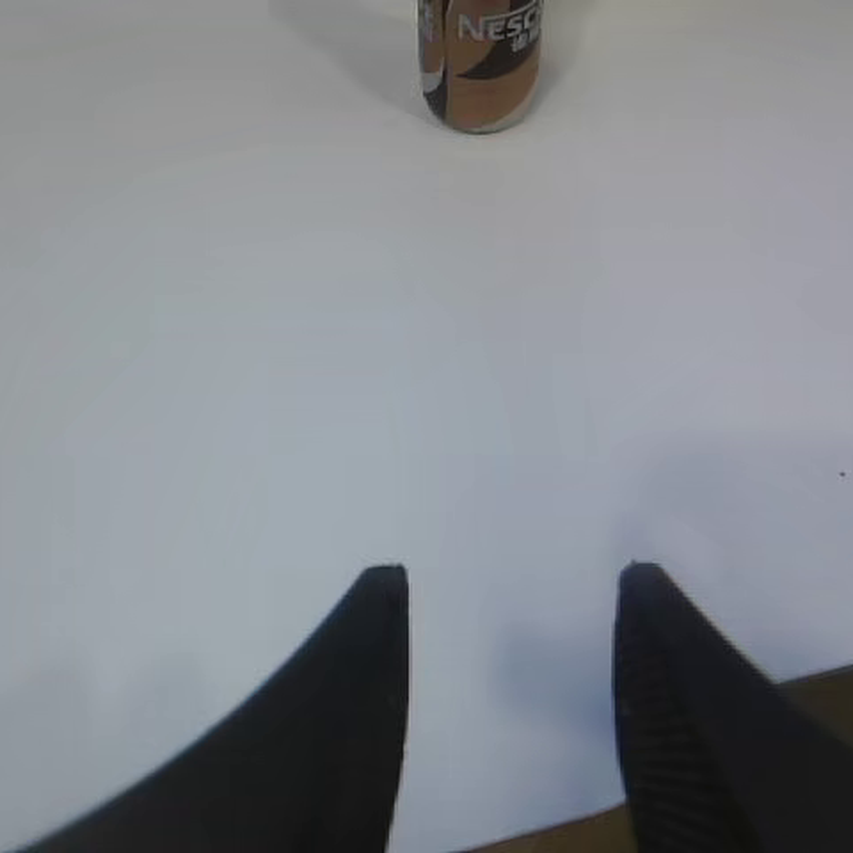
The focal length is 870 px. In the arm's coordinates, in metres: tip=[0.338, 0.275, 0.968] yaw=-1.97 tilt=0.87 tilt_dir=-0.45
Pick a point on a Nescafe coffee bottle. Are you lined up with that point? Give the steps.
Nescafe coffee bottle: pixel (478, 43)
Going straight down, the gripper lands at: (463, 778)
Error right in the picture ~ -0.004 m
Error up in the picture ~ 0.305 m
Picture right, in the arm's axes = (cos(yaw), sin(yaw)) = (cos(-1.97), sin(-1.97)) = (-0.389, -0.921)
Picture up, in the arm's axes = (-sin(yaw), cos(yaw)) = (0.921, -0.389)
Move = error right * picture right + error up * picture up = -0.004 * (-0.389, -0.921) + 0.305 * (0.921, -0.389) = (0.282, -0.115) m
New position = tip + move = (0.338, 0.275) + (0.282, -0.115) = (0.620, 0.160) m
Distance to move = sqrt(0.282**2 + (-0.115)**2) = 0.305 m
Lined up (within 0.02 m)? 0.305 >= 0.02, so no
